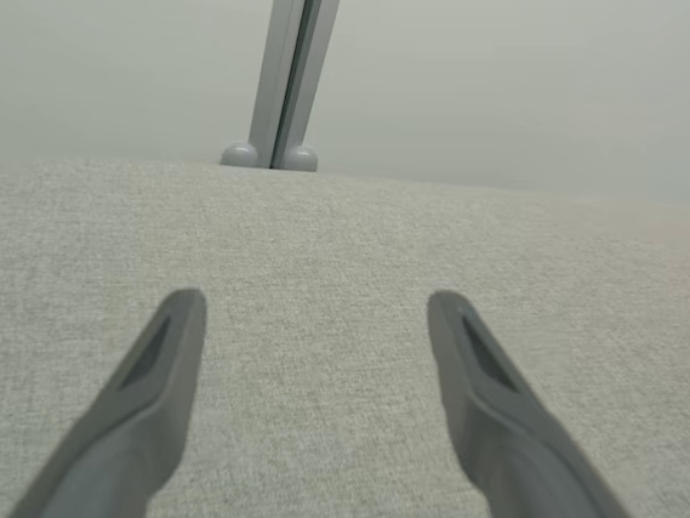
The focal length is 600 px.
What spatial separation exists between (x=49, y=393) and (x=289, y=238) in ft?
0.452

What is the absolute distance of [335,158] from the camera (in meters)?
0.706

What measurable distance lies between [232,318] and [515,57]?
570mm

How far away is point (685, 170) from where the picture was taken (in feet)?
2.810

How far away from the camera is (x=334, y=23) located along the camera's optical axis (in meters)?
0.608

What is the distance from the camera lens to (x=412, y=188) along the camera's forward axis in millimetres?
402

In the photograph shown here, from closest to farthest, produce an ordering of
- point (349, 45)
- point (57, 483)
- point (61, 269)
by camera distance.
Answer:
point (57, 483), point (61, 269), point (349, 45)

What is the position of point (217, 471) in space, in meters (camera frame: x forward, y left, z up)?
(0.174, 0.038, -0.063)

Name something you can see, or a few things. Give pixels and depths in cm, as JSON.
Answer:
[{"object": "vertical metal post", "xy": [301, 7], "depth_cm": 58.9}]

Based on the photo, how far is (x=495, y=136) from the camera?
0.743 m

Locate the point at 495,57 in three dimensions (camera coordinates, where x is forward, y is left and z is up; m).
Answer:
(0.675, -0.170, 0.228)

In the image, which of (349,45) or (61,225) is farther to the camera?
(349,45)

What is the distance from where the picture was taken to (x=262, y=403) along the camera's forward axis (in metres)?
0.199

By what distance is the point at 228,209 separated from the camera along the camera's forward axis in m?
0.305

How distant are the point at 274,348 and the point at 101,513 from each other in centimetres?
15.7

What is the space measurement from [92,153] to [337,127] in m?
0.266

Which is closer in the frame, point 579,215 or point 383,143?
point 579,215

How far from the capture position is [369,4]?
1.982ft
